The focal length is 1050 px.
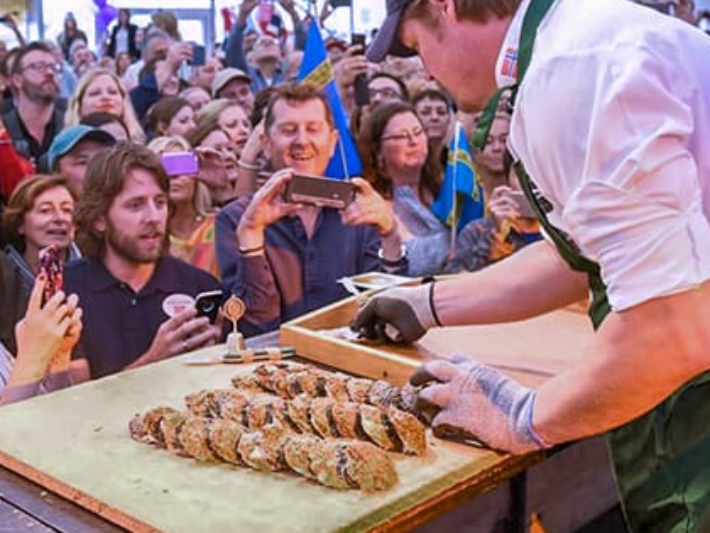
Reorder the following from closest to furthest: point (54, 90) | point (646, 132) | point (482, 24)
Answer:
1. point (646, 132)
2. point (482, 24)
3. point (54, 90)

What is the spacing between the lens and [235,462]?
56.3 inches

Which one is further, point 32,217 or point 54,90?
point 54,90

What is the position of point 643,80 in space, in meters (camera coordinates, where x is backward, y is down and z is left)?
(-1.22, -0.22, -0.34)

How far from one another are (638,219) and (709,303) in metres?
0.14

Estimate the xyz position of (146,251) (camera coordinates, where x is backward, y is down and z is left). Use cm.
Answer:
(-280, -4, 56)

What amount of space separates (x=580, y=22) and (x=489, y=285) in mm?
658

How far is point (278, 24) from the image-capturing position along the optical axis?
10100 mm

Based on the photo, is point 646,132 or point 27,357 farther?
point 27,357

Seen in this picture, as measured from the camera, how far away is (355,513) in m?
1.27

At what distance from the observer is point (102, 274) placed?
275 centimetres

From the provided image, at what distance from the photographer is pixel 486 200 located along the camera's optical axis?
386 centimetres

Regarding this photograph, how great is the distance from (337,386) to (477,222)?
6.15 feet

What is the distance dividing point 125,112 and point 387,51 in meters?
3.17

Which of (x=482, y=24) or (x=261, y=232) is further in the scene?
(x=261, y=232)

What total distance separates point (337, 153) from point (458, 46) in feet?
7.55

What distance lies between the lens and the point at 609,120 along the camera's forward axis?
3.97 ft

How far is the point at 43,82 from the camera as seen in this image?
5020 mm

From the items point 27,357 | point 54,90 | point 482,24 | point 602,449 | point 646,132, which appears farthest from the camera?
point 54,90

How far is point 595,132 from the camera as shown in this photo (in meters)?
1.22

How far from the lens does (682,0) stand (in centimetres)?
1010

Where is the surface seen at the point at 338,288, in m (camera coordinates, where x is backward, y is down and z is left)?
(-3.14, 0.07, 0.05)

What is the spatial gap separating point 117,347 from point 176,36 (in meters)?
6.78
